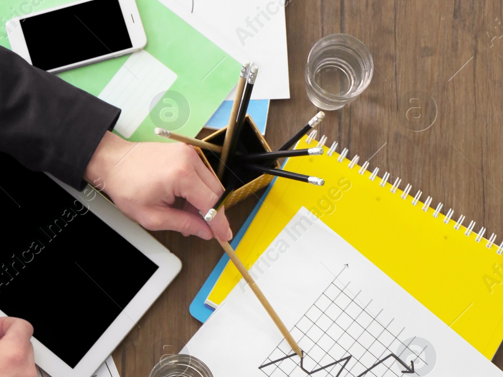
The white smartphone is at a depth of 98.1 cm.
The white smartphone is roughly 6.3 cm across.
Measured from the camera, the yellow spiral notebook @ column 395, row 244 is 99.3 cm away.
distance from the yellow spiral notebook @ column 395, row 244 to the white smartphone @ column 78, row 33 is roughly 39.5 cm
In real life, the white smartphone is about 13.7 cm long.
